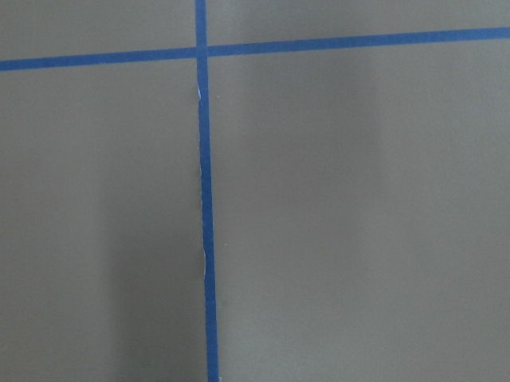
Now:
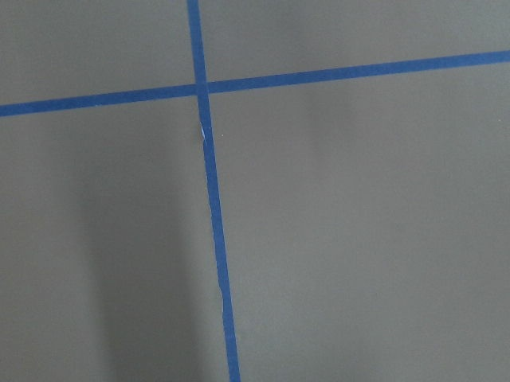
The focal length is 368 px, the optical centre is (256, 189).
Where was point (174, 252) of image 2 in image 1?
[162, 209]
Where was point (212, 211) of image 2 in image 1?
[202, 170]
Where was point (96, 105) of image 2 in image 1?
[101, 63]
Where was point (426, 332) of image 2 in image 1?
[420, 315]
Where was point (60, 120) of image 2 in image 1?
[67, 75]
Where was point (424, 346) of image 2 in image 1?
[417, 330]
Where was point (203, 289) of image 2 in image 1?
[187, 249]
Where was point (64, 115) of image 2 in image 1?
[71, 71]
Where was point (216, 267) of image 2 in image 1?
[202, 227]
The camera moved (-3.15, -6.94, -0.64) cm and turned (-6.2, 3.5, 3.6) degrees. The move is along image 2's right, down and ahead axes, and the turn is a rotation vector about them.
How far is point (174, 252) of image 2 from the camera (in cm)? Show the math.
Match in image 1: (162, 209)
Lens distortion: small
Without the rotation = (162, 209) rotated by (6.2, -3.5, -3.6) degrees = (138, 176)
Parallax in y = 176 − 252 = -76 px
Pixels from centre = 176 − 189 = -13 px
Depth = (focal length × move down − pixels from centre × move ahead) / parallax = (368 × (-6.94) − (-13) × (-0.64)) / (-76) = (-2553.92 − 8.32) / (-76) = -2562.24 / (-76) = 33.7 cm
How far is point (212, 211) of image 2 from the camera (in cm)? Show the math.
Match in image 1: (202, 170)
Lens distortion: small
Without the rotation = (202, 170) rotated by (6.2, -3.5, -3.6) degrees = (176, 134)
Parallax in y = 134 − 211 = -77 px
Pixels from centre = 134 − 189 = -55 px
Depth = (focal length × move down − pixels from centre × move ahead) / parallax = (368 × (-6.94) − (-55) × (-0.64)) / (-77) = (-2553.92 − 35.2) / (-77) = -2589.12 / (-77) = 33.6 cm
